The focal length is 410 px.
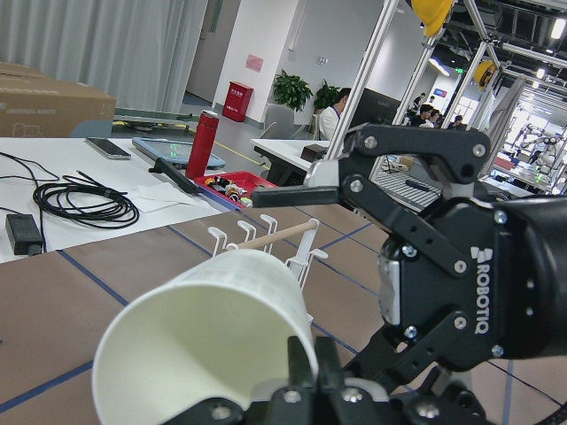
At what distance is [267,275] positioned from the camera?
0.571ft

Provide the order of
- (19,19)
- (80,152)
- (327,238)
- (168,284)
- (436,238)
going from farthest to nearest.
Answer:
(19,19) > (80,152) > (327,238) > (436,238) > (168,284)

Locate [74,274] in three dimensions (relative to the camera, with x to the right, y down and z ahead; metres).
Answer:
(-0.325, 0.094, 0.634)

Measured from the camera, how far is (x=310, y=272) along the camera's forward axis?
0.910m

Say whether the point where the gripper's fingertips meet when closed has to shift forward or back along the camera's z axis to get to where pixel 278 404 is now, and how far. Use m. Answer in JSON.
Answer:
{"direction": "back", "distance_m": 0.050}

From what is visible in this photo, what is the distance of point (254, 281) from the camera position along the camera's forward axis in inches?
6.22

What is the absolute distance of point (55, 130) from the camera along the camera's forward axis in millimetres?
2794

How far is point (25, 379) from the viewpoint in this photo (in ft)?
1.472

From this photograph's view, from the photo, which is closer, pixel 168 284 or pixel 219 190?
pixel 168 284

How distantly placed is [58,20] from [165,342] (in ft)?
12.937

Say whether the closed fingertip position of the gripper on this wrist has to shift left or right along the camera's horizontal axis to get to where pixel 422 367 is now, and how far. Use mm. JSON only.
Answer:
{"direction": "right", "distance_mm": 49}

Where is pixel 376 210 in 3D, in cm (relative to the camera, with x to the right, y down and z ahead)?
(3.8, -0.2, 17.5)

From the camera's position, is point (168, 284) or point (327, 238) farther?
point (327, 238)

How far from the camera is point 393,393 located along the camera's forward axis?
22.5 centimetres

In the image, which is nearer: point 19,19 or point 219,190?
point 219,190

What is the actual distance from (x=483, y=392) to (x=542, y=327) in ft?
2.147

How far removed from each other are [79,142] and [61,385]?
108.7 centimetres

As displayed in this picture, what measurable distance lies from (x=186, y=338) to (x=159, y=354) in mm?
18

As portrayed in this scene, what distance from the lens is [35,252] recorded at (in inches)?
29.19

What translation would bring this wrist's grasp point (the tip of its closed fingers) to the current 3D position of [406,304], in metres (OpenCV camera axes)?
(0.042, -0.017, 0.024)

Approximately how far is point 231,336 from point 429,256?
0.104m

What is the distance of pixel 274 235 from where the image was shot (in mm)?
591

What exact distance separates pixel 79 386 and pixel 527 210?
1.586 ft

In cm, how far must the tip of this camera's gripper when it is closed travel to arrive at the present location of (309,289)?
68.4

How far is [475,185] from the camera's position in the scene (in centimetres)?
20.7

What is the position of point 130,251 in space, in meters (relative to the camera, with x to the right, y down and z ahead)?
(-0.281, 0.068, 0.744)

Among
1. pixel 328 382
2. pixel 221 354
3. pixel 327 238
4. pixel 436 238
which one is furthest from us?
pixel 327 238
